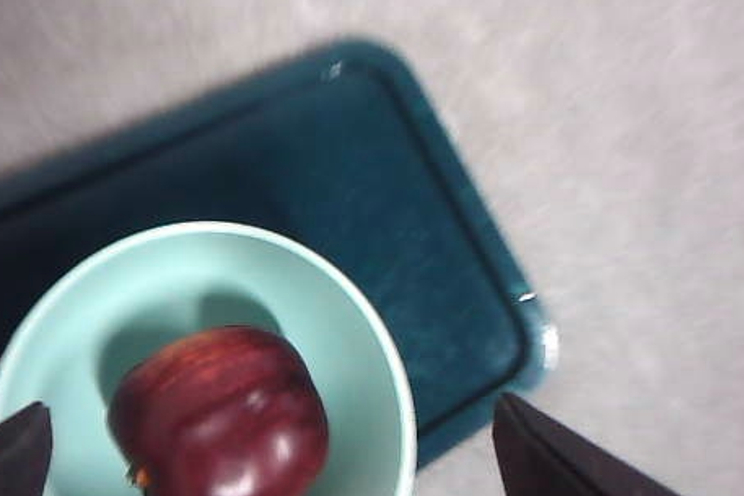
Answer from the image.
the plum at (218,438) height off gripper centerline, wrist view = 5.5 centimeters down
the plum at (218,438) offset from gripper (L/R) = 1.7 centimeters left
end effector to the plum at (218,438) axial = 7.2 centimeters
